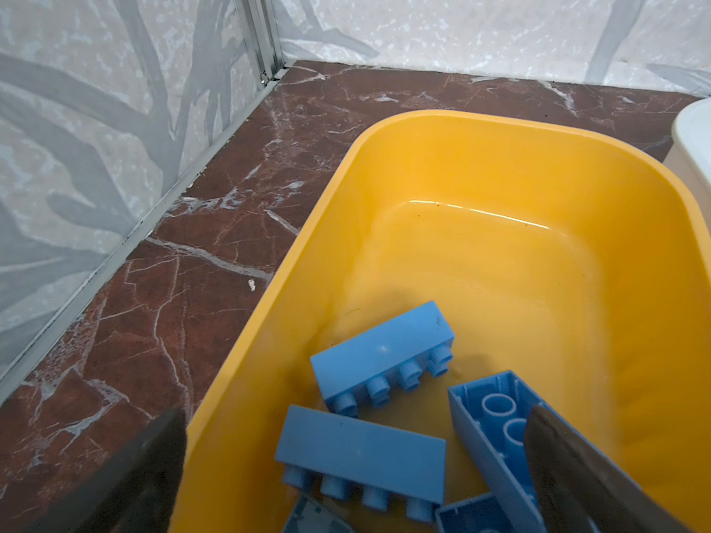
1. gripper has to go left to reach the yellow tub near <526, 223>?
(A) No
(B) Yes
(A) No
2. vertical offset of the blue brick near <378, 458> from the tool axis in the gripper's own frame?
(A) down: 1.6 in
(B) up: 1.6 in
(A) down: 1.6 in
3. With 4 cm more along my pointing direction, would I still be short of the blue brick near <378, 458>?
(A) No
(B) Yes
(A) No
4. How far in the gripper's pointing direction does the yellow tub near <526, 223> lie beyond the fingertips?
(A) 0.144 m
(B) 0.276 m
(A) 0.144 m
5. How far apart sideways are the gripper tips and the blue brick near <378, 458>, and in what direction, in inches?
right: 0.4 in
